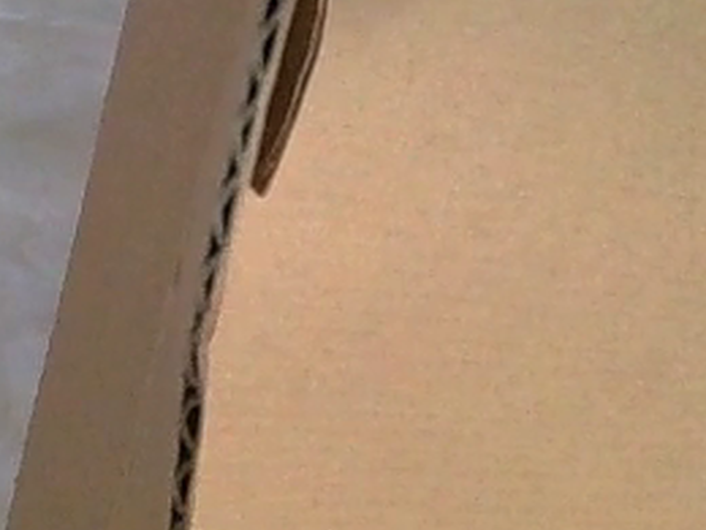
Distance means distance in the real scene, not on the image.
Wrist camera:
The straight-line distance between the spot at column 52, row 1 and the spot at column 693, row 115 is 284 mm.
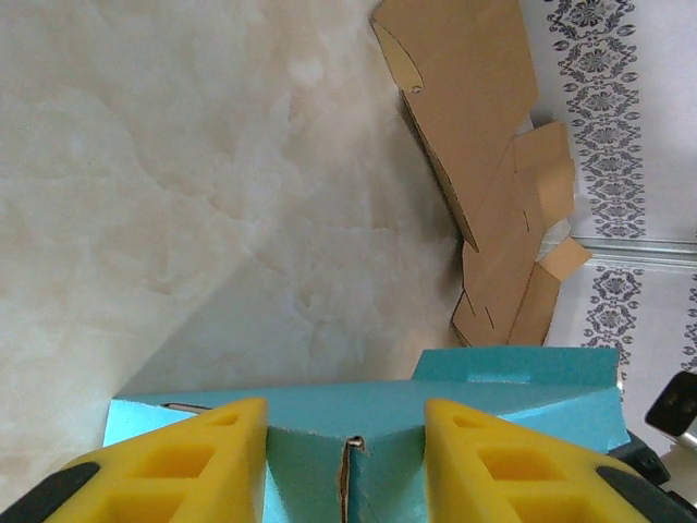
The straight-line distance between the spot at column 36, row 111 and the spot at column 378, row 37 is 202 mm.
